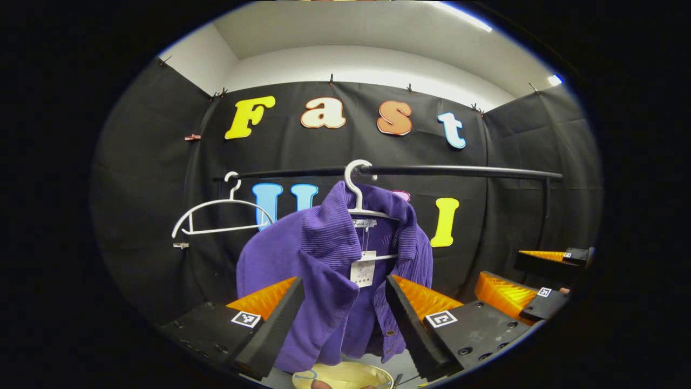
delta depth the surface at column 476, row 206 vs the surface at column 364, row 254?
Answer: Close to 485 mm.
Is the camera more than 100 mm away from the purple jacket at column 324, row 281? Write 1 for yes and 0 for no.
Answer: 1
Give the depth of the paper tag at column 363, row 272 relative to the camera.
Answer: Maybe 306 mm.
